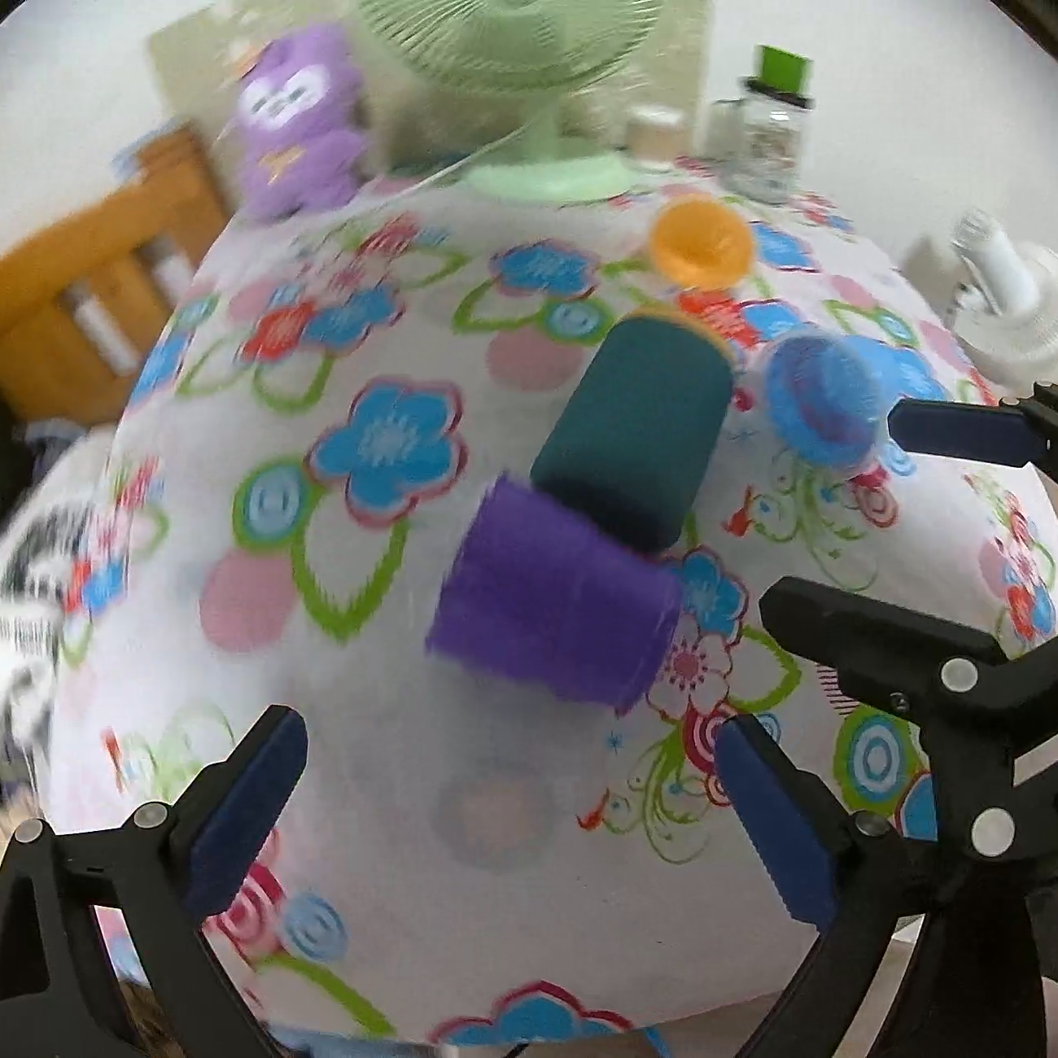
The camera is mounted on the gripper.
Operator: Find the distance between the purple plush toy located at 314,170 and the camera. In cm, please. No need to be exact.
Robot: Close to 34 cm.
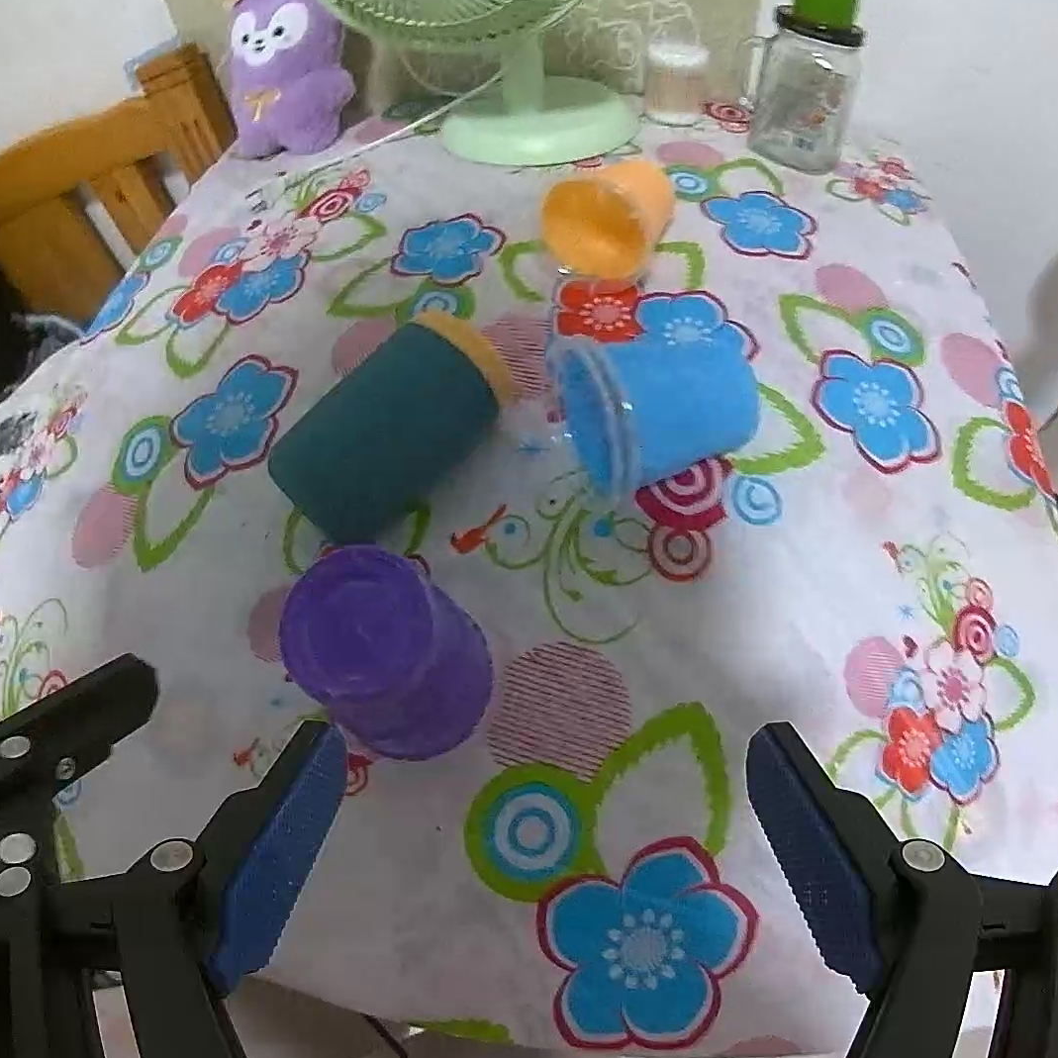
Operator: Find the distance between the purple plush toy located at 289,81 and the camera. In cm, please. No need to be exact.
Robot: Close to 39 cm.
